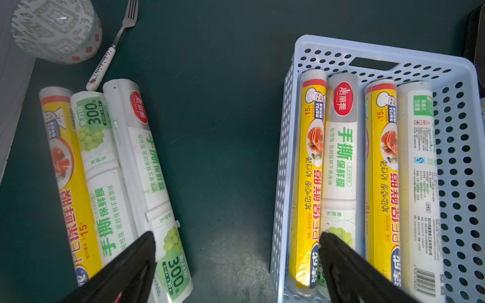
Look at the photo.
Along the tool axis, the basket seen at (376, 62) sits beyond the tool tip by 21.8 cm.
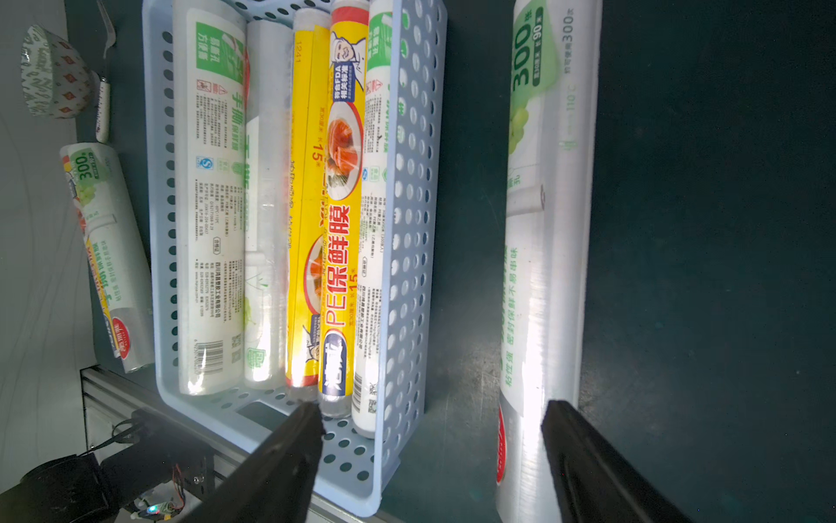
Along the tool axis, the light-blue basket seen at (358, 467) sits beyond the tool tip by 5.9 cm.
